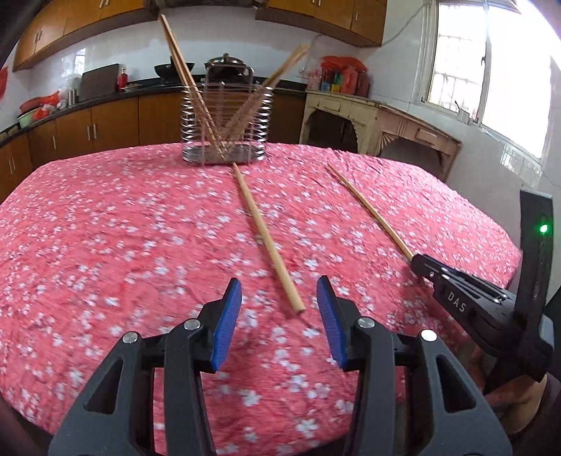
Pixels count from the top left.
### i need the depth for the point at (134, 202)
Give it in meters.
Approx. 0.208 meters.

### How far away from the viewer does the pink flowered cloth at (140, 246) sit, in meters?
Approx. 0.159 meters.

### Given 0.2 meters, is the point at (241, 377) nearer the camera than that?
Yes.

### Give me the difference in range between the point at (362, 252) and the point at (242, 262), the first being farther. Give it in meters.
Approx. 0.034 meters.

